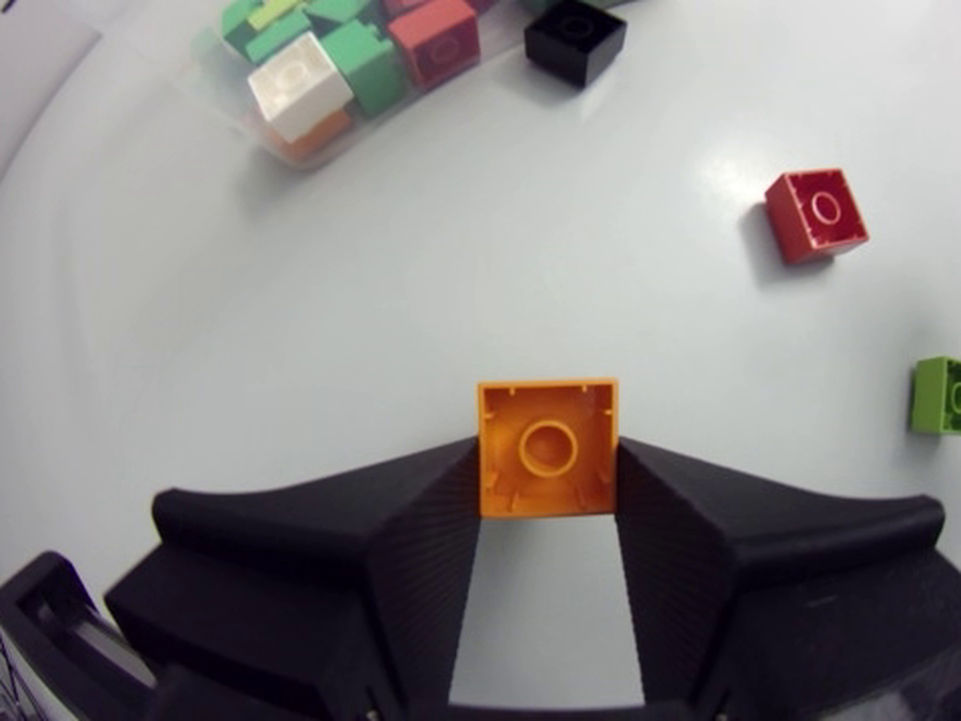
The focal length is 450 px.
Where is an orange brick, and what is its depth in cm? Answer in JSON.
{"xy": [549, 447], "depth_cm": 10.2}
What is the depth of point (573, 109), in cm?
17.4
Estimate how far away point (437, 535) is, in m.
0.07
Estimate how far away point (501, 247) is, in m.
0.16
